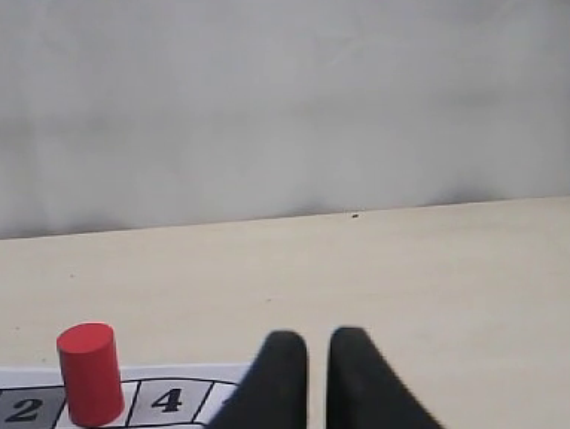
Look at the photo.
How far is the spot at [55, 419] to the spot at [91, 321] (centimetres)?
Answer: I'd say 11.9 cm.
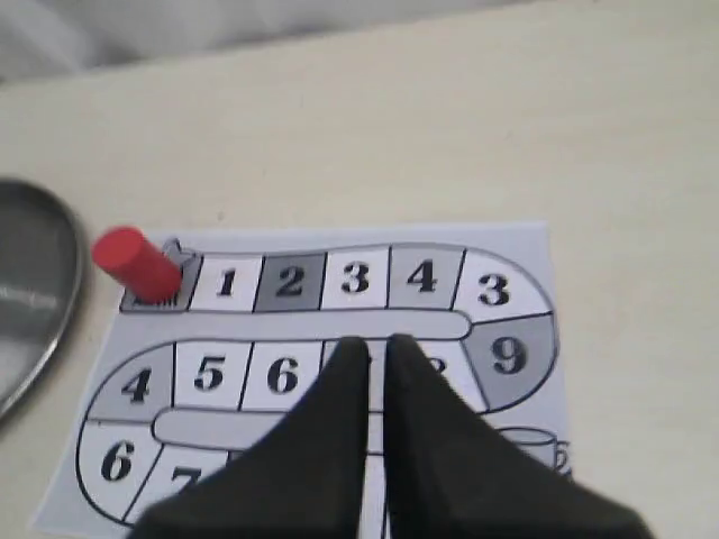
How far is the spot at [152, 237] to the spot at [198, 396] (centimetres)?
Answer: I'd say 14.3 cm.
